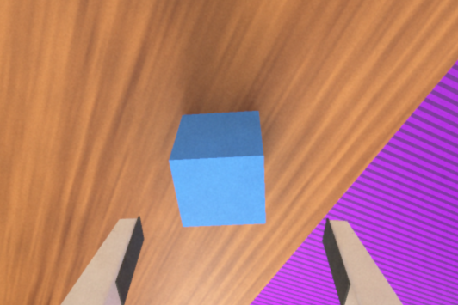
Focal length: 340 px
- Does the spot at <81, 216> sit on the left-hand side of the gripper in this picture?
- Yep.
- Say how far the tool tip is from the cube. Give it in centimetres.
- ~2.0 centimeters.
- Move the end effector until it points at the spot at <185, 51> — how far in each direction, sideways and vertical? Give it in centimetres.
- Left: 1.9 centimeters; up: 4.6 centimeters.
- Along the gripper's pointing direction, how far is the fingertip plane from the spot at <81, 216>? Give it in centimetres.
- ~4.8 centimeters.
